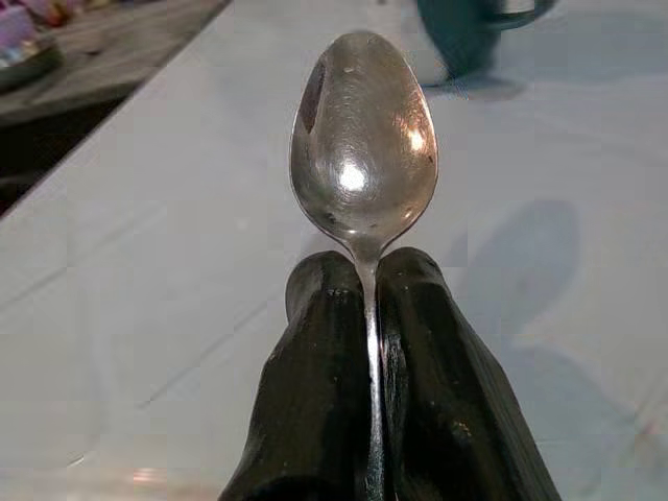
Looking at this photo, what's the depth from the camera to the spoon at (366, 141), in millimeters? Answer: 110 mm
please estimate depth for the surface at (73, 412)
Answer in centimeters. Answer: 14.0 cm
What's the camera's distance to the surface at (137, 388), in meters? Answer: 0.141 m
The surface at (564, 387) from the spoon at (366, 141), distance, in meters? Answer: 0.081 m
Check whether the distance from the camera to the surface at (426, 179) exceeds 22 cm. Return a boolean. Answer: False
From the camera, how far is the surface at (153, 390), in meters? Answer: 0.139 m
